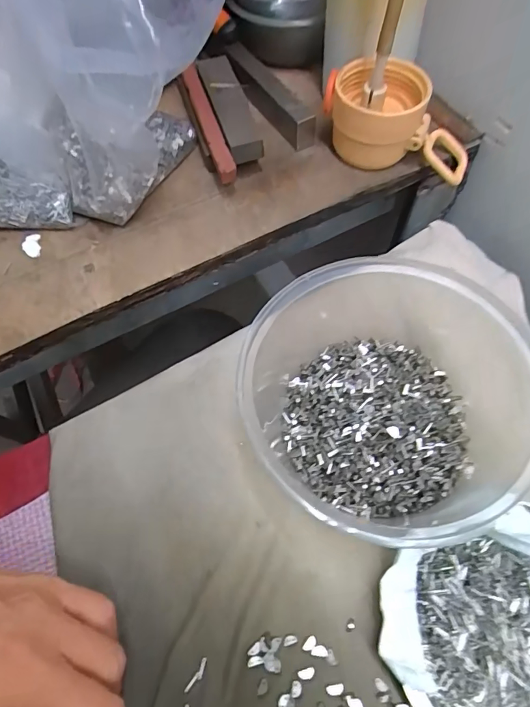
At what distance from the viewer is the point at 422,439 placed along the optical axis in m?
0.235

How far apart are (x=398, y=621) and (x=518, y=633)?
0.206ft

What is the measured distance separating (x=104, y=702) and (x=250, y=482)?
114 mm

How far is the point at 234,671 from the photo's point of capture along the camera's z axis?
21.0 cm

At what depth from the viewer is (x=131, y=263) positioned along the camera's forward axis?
0.986 ft

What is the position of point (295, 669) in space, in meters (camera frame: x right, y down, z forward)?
(0.014, 0.150, 0.209)

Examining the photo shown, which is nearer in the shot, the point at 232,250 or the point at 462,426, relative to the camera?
the point at 462,426

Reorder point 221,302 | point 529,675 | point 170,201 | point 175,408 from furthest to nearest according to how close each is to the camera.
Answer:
point 221,302, point 170,201, point 175,408, point 529,675

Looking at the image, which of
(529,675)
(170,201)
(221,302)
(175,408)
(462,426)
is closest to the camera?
(529,675)

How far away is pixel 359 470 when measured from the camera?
9.50 inches

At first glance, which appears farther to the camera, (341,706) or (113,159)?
(113,159)

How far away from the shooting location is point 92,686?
176 mm

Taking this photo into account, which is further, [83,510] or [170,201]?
[170,201]

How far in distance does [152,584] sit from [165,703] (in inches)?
1.99

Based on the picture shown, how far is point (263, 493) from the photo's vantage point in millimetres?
246

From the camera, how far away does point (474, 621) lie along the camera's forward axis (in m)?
0.212

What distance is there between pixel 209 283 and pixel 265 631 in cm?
23.8

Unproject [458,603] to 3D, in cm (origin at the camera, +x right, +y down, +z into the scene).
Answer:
(9.5, 12.3, 21.7)

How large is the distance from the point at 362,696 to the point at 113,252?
0.291 metres

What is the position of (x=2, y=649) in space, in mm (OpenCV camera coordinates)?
(-98, 111, 165)

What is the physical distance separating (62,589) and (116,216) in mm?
227

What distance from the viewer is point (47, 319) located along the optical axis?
0.281m

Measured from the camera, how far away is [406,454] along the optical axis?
0.235 meters
